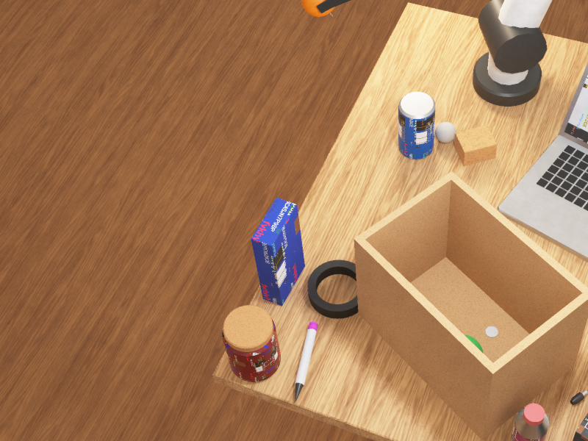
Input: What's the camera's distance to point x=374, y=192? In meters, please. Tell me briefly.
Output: 1.90 m or so.
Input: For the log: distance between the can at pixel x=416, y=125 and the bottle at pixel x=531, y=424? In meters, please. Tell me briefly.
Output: About 0.59 m.
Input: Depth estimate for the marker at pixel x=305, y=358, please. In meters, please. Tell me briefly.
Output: 1.69 m or so.
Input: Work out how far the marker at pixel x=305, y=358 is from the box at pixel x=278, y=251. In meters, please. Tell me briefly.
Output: 0.18 m
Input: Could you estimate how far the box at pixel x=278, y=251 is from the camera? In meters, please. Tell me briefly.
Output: Looks like 1.66 m.
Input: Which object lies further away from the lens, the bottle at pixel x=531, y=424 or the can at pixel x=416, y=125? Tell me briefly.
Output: the can
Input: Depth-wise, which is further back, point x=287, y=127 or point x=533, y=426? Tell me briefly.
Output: Point x=287, y=127 is further.
